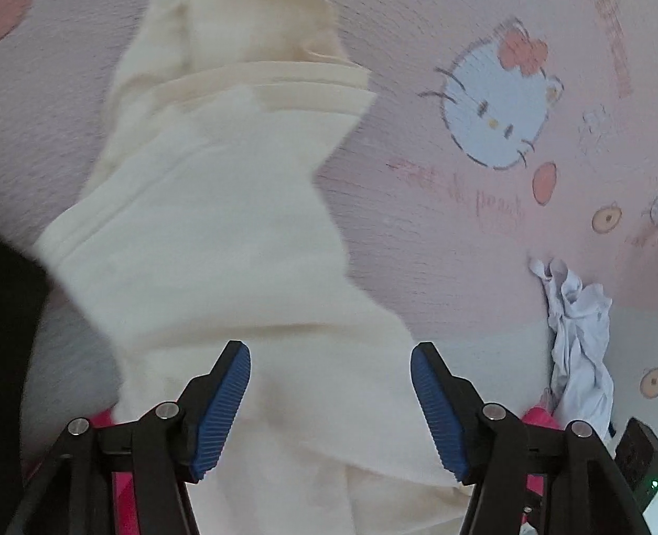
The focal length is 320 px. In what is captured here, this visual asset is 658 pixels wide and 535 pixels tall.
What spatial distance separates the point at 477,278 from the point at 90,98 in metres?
0.376

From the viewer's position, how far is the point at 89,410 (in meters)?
0.154

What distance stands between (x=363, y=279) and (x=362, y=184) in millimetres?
76

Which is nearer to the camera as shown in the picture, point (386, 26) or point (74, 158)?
point (74, 158)

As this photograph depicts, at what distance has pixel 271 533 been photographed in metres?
0.188

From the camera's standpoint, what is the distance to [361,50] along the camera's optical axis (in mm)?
220

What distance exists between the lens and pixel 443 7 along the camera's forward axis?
0.699 ft

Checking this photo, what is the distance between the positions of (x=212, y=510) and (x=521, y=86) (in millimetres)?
496

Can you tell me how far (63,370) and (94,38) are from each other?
21.0 centimetres

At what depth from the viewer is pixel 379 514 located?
232mm

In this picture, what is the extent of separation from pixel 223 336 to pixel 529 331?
37.5 centimetres

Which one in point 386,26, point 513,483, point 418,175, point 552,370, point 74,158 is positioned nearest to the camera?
point 513,483

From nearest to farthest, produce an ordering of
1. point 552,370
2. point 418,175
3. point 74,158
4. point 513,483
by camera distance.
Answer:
point 513,483 < point 74,158 < point 418,175 < point 552,370

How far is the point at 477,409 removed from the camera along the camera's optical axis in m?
0.077

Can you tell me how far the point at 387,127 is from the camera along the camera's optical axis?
0.854 ft

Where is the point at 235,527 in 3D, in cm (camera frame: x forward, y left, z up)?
(17.7, 7.0, -19.5)

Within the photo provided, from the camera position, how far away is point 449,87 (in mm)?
262

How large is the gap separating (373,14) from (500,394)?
41.2 cm

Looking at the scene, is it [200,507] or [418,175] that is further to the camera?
[418,175]

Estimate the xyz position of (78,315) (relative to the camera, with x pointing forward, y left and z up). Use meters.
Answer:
(0.161, 0.161, -0.032)

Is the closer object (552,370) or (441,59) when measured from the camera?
(441,59)

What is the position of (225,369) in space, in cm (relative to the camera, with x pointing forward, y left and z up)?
(9.9, 3.4, -3.3)

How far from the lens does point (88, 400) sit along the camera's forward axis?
15.5 centimetres
